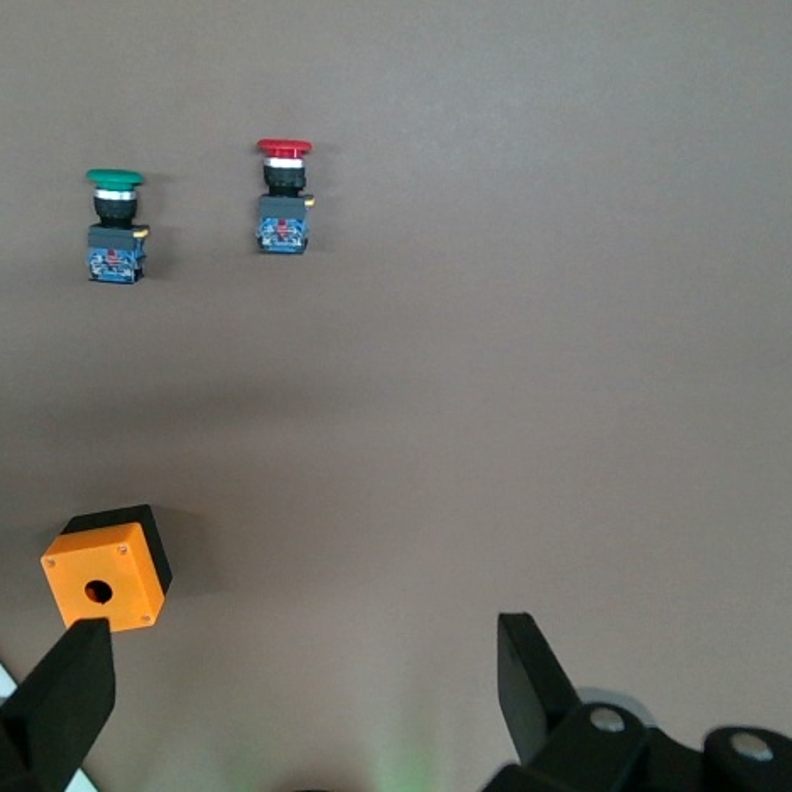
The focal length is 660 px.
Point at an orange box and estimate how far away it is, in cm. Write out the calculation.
Position in the image: (99, 571)
Edges: (51, 589), (156, 570)
Span in the image = √((156 − 51)² + (589 − 570)²) = 107 px
True span ≈ 8.1 cm
Depth = focal length × true span ÷ span in the image = 660 × 8.1 ÷ 107 = 50.0 cm
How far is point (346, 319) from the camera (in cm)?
51.7
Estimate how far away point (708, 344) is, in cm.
52.7
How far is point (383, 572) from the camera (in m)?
0.588
